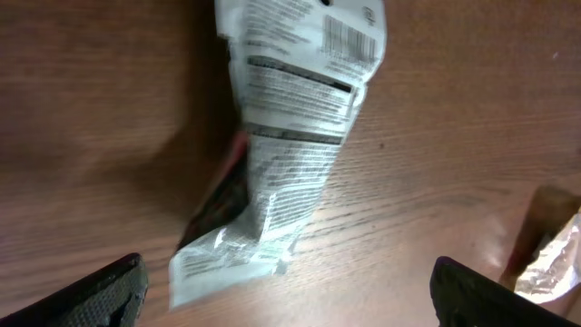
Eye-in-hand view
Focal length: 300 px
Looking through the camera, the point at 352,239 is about 19 cm away.
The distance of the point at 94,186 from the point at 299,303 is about 14 cm.
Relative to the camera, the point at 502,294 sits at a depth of 7 cm.
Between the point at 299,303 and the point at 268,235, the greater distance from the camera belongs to the point at 299,303.
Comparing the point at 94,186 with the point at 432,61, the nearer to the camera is the point at 94,186.
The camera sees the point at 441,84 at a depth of 17 cm.
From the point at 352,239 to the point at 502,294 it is 12 cm.
